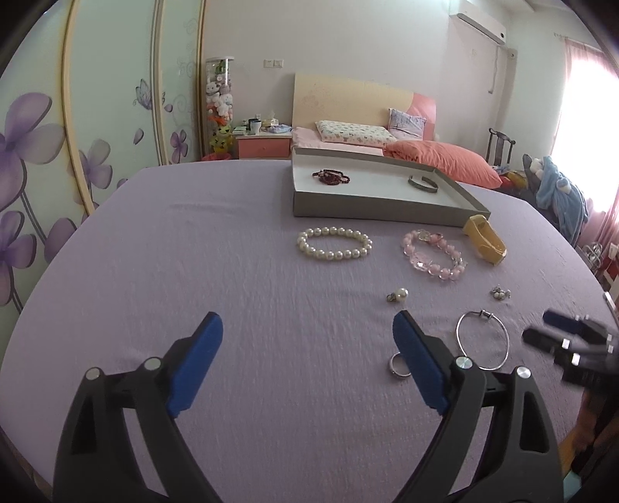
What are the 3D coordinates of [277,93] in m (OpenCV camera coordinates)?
(-0.287, -1.456, 1.810)

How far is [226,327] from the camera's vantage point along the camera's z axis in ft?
0.558

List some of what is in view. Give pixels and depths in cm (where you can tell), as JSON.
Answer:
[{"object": "dark red bead bracelet", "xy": [331, 177]}, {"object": "pink bead bracelet", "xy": [433, 255]}, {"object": "ring", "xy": [399, 364]}, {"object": "pink duvet", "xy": [441, 159], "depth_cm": 111.4}, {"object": "pearl earring", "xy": [399, 295], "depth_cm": 20.0}, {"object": "lilac-covered table", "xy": [240, 271], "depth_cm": 21.7}]

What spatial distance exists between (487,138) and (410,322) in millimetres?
3458

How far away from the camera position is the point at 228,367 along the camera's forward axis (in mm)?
145

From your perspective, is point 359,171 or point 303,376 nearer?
point 303,376

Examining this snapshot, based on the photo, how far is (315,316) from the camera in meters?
0.186

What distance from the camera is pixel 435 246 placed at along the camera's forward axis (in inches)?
10.82

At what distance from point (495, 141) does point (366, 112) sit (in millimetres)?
1572

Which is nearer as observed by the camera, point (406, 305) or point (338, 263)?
point (406, 305)

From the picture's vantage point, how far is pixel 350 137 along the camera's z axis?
1693mm

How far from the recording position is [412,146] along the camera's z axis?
1.205 metres

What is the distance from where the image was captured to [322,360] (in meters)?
0.157

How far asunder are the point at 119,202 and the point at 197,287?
10.99 inches

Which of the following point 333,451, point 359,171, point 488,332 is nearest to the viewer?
point 333,451

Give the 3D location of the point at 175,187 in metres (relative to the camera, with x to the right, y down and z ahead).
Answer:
(-0.227, -0.111, 0.349)

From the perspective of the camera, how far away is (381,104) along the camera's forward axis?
1889mm

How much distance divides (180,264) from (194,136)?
2.087 meters
